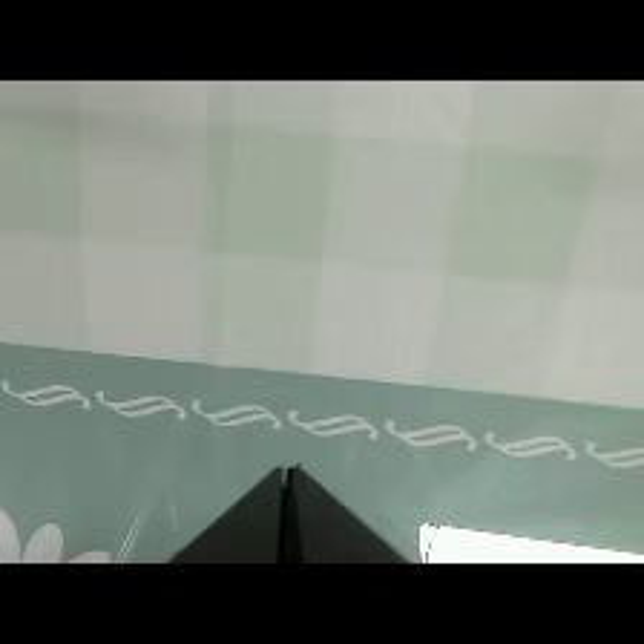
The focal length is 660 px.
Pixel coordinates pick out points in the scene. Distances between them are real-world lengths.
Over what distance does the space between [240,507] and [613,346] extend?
0.15 metres

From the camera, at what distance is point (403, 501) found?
0.864ft

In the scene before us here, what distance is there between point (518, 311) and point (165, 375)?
130mm

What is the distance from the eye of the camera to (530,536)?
26.4cm

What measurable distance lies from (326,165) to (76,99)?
82mm

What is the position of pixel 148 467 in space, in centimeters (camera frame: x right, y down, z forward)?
(-5.3, 4.4, 26.6)

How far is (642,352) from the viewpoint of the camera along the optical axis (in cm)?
23.1

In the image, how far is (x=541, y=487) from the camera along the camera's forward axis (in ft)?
0.84

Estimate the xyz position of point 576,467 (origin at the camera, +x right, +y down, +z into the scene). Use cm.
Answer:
(11.3, 4.2, 25.2)

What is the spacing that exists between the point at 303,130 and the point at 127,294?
8.4cm

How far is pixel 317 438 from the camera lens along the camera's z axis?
0.835 feet

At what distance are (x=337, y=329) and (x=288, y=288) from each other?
23 mm

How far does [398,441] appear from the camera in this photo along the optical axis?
0.829 ft

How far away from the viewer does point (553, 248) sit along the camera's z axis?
0.718ft

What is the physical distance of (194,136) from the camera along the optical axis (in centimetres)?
21.2

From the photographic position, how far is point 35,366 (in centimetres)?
25.1

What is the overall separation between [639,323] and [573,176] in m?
0.06

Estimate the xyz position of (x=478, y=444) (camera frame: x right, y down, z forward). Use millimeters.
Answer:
(76, 33, 251)
